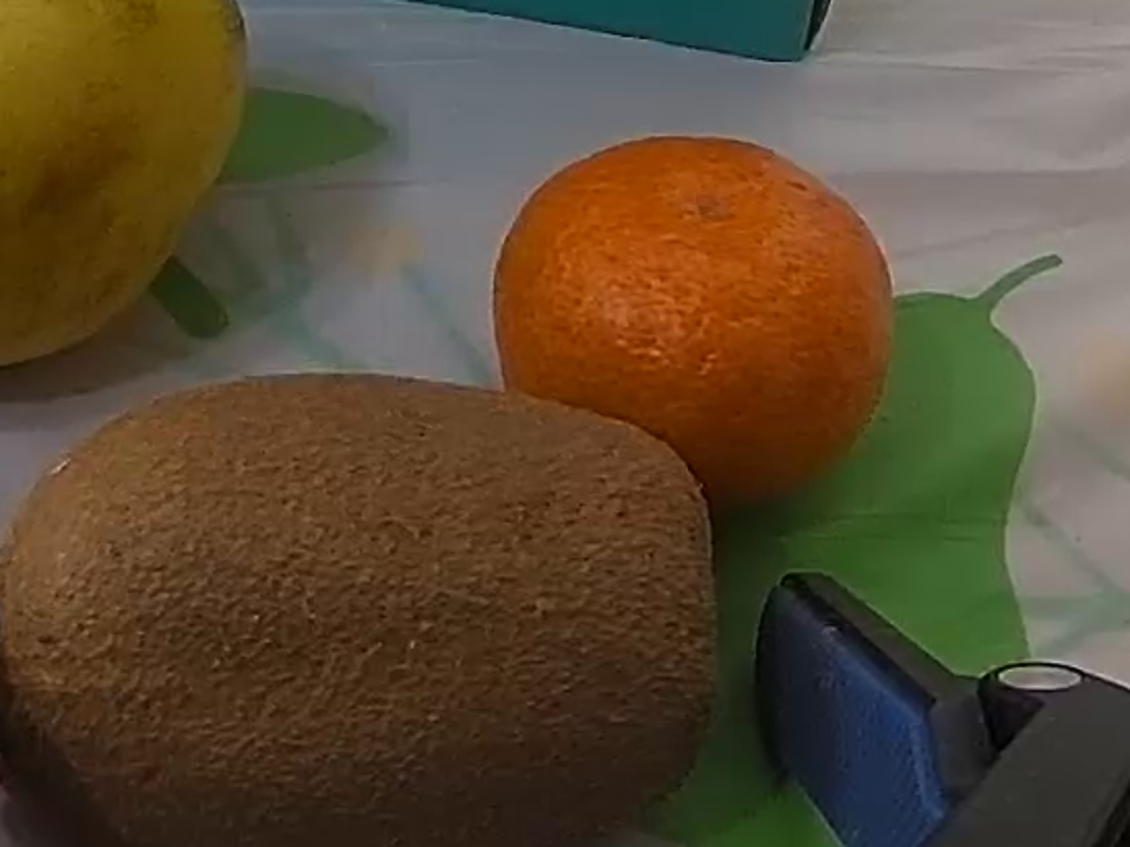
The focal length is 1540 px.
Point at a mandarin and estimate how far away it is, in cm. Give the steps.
Position in the image: (695, 308)
Opposite edges: (523, 203), (877, 405)
Size in the image = sqrt((877 - 523)**2 + (405 - 203)**2) = 408 px
Actual size ~ 4.5 cm
Distance from the camera = focal length * actual size / size in the image = 1540 * 4.5 / 408 = 17.0 cm
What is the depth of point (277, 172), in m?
0.21
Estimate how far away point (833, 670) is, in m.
0.11
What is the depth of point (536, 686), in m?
0.12
